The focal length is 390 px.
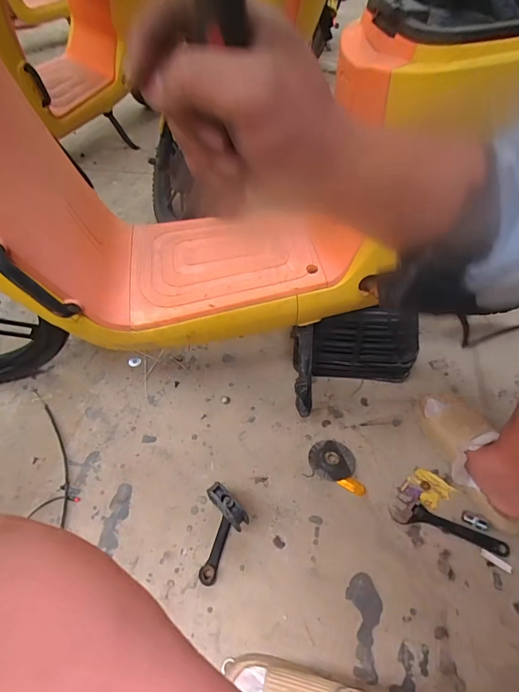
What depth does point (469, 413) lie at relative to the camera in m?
0.808

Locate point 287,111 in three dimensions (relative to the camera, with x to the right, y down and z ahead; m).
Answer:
(0.012, -0.106, 0.175)

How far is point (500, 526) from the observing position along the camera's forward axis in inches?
26.99

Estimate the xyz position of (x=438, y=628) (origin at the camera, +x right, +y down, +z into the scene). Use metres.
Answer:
(0.273, 0.432, 0.589)

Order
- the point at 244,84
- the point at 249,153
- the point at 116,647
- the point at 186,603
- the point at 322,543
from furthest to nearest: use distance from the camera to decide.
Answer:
the point at 322,543, the point at 186,603, the point at 249,153, the point at 244,84, the point at 116,647

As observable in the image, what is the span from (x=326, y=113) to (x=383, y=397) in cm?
77.1

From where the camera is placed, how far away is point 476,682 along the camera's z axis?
543 mm

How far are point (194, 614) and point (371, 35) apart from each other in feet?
2.847

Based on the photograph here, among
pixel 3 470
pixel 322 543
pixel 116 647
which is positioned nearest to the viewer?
pixel 116 647

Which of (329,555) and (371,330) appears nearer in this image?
(329,555)

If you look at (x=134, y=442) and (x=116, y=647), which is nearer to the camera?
(x=116, y=647)

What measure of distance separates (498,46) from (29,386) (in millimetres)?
1007

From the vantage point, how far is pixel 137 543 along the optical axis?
0.665 metres

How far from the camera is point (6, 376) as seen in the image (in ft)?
2.886

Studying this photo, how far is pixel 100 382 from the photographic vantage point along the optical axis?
89.6 cm

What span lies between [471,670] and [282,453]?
423 millimetres

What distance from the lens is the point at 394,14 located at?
1.494 ft

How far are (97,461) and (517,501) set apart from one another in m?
0.756

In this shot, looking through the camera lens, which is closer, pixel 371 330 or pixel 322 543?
pixel 322 543

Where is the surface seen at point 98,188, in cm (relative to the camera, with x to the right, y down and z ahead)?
(-66.4, -65.0, 160.2)

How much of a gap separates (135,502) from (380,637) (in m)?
0.457

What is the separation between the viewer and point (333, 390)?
0.891 metres

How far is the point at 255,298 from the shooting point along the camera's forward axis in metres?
0.655
